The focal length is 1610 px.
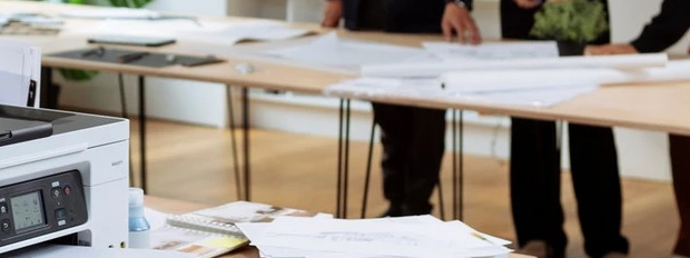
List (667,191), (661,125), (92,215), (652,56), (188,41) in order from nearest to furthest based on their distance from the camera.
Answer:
(92,215), (661,125), (652,56), (188,41), (667,191)

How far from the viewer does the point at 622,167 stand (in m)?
6.45

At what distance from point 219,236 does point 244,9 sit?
16.2 feet

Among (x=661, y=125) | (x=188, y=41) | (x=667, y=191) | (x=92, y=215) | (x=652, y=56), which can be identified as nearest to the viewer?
(x=92, y=215)

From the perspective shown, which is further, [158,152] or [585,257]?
[158,152]

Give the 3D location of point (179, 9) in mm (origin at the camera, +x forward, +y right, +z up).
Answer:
(7335, -756, 548)

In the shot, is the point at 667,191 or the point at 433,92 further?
the point at 667,191

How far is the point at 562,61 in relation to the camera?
393 centimetres

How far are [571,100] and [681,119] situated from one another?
0.31m

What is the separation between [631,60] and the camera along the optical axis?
13.1 ft

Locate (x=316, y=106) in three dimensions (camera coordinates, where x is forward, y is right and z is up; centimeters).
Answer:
(719, -13, 10)

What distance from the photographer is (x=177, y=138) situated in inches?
281

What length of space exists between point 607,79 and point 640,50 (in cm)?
43

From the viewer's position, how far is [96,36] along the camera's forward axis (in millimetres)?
4749

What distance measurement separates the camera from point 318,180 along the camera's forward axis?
6.24 metres

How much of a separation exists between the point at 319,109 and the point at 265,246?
489 cm

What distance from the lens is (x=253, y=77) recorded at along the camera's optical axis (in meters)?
4.02

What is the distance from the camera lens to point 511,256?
2.37 metres

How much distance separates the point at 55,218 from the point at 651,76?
90.2 inches

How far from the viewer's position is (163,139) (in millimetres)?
7101

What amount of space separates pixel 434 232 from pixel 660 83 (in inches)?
66.6

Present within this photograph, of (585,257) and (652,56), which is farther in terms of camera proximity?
(585,257)

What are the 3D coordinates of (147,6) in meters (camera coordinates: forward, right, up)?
(7.45, -0.92, 0.57)
